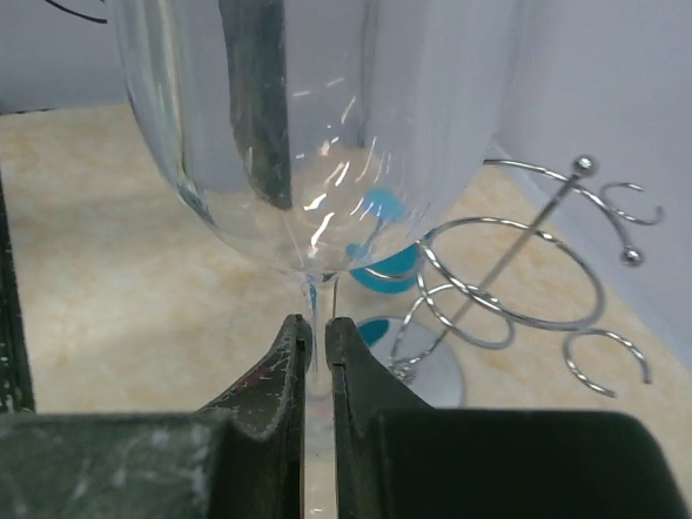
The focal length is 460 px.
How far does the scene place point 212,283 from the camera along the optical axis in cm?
50.3

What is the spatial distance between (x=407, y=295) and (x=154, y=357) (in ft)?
0.937

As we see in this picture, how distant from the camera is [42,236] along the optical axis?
19.36 inches

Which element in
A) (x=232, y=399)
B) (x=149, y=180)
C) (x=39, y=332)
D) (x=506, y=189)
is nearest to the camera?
(x=232, y=399)

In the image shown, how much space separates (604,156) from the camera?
646 millimetres

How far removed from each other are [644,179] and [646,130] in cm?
6.2

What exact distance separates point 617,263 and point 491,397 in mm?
319

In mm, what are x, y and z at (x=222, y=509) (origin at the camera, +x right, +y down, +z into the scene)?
(-8, 16, 30)

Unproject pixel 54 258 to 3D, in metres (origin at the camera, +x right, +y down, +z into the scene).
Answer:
(-0.310, -0.001, 0.479)

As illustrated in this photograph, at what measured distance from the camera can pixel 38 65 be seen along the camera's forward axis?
0.645 m

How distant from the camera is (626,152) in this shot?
0.617 metres

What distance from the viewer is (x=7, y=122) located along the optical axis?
578 millimetres

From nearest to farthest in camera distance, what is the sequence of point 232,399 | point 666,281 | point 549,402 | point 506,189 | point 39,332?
point 232,399
point 39,332
point 549,402
point 666,281
point 506,189

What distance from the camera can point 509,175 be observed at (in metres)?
0.738

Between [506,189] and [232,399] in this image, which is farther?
[506,189]

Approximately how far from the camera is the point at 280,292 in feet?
1.690

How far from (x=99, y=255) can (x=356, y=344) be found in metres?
0.470

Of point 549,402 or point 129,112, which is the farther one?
point 129,112

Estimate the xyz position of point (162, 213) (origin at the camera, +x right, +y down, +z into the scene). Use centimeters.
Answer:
(-22.0, -5.5, 54.5)

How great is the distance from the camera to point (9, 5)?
22.77 inches

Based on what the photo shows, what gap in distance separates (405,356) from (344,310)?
0.291 feet

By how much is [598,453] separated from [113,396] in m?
0.456
